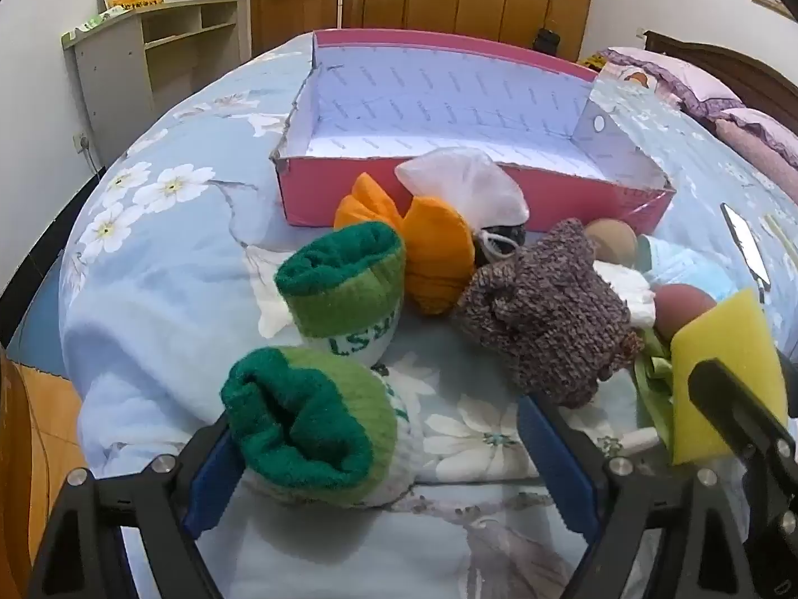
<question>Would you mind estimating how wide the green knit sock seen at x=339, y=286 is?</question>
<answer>4 cm</answer>
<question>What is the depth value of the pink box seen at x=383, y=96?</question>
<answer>28 cm</answer>
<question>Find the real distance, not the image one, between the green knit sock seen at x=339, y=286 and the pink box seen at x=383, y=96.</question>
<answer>25 cm</answer>
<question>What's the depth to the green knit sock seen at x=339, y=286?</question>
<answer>11 cm</answer>
